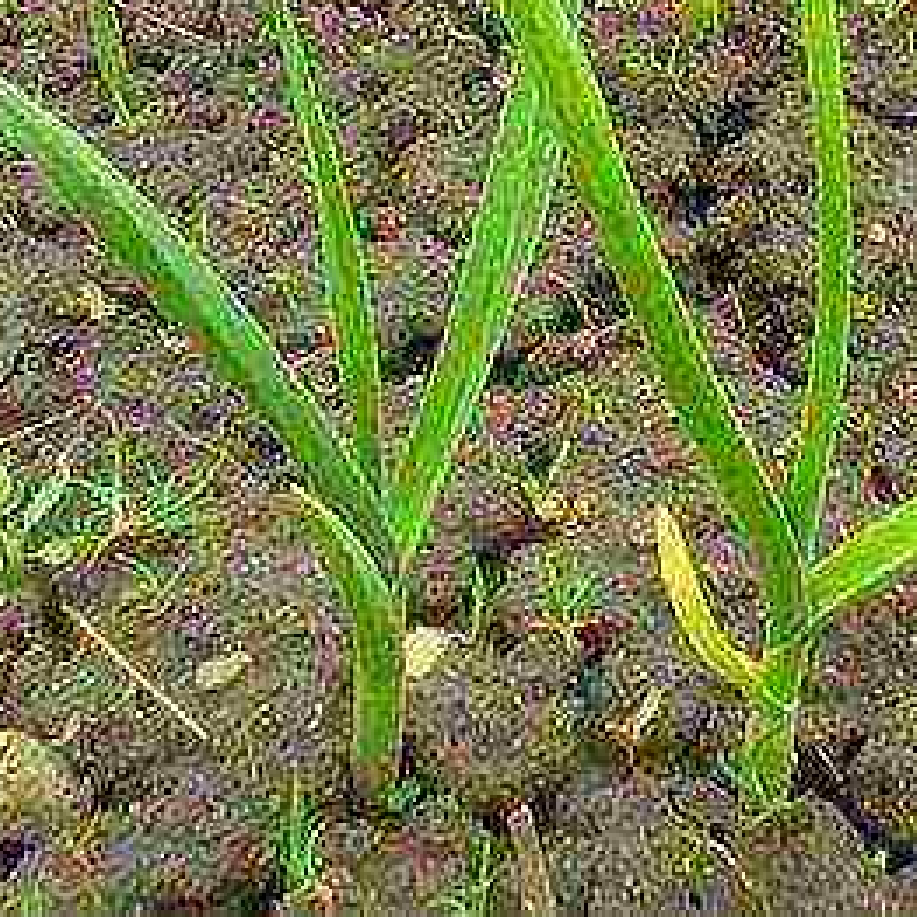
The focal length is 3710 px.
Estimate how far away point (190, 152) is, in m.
0.84
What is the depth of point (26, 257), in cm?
81.7
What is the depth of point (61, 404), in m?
0.77
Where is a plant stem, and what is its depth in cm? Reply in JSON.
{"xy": [379, 712], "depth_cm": 67.2}
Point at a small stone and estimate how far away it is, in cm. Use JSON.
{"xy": [22, 785], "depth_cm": 68.6}
